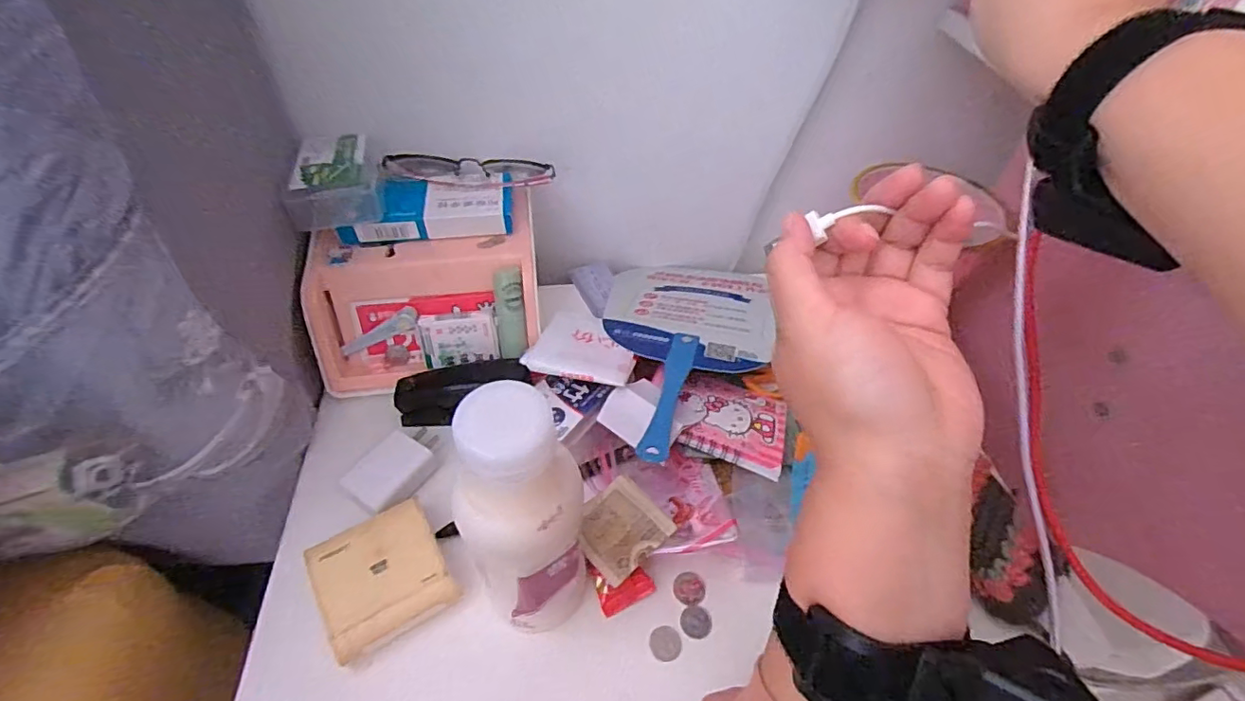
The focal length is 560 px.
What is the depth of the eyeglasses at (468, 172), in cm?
44.8
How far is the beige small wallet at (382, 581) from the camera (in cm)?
33.2
